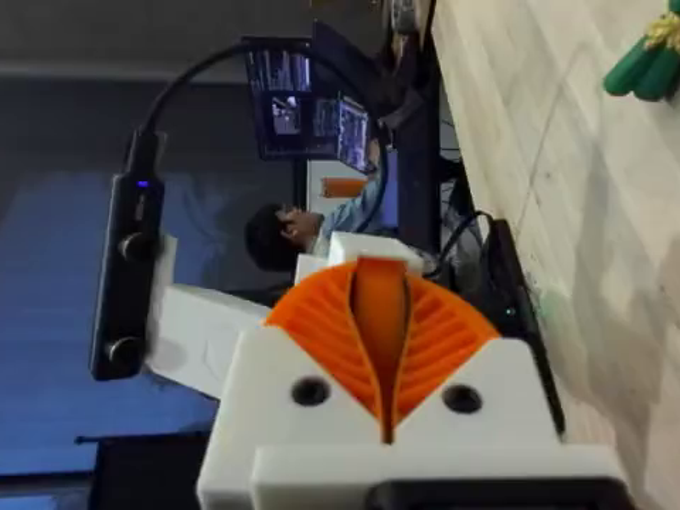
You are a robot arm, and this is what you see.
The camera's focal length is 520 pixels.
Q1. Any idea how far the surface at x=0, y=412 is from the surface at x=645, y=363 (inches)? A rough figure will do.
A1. 85 in

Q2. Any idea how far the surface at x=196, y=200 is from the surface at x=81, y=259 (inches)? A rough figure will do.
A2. 21 in

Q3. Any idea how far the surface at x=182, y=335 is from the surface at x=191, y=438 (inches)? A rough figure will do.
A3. 59 in

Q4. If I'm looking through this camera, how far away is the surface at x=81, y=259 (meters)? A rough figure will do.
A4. 2.17 m

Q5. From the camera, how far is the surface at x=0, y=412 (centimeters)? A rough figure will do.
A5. 189 cm

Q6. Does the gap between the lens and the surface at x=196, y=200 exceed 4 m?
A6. nope

